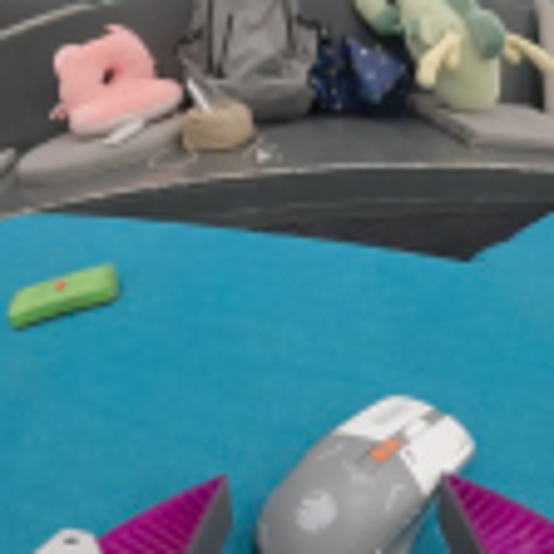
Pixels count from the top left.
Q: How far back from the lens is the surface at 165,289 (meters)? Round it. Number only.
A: 0.39
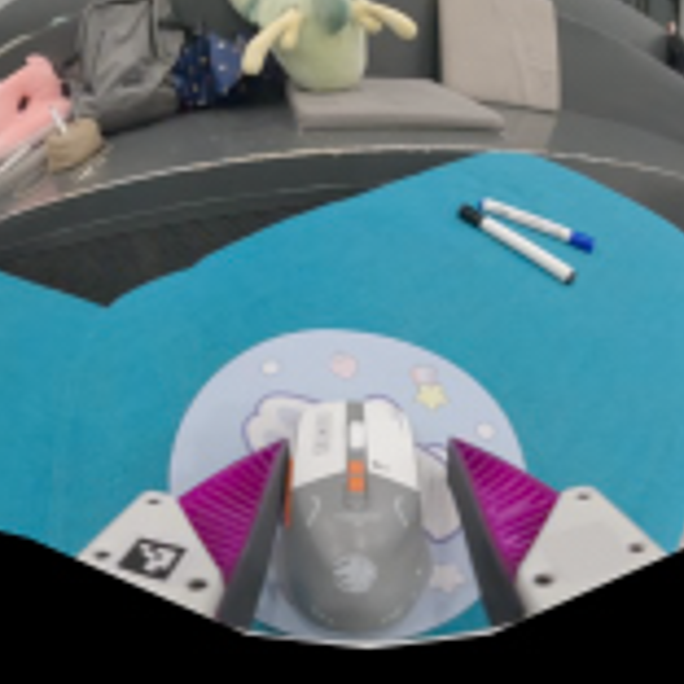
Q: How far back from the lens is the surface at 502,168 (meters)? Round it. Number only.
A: 0.53
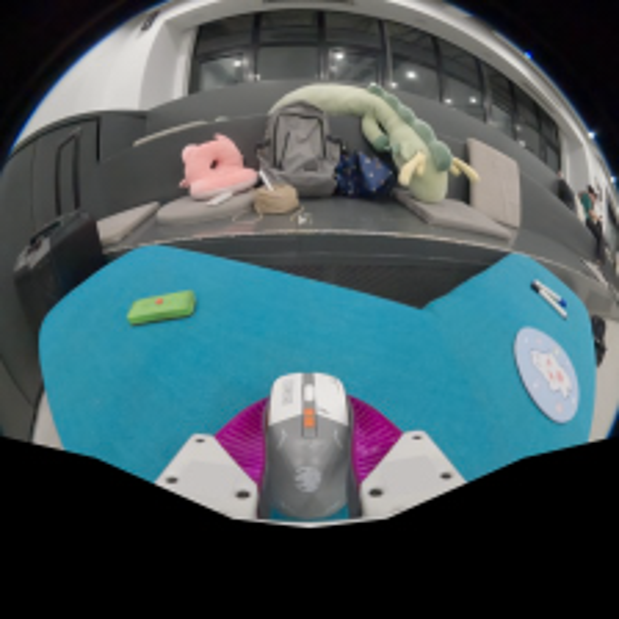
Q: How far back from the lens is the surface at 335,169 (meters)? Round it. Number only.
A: 0.87
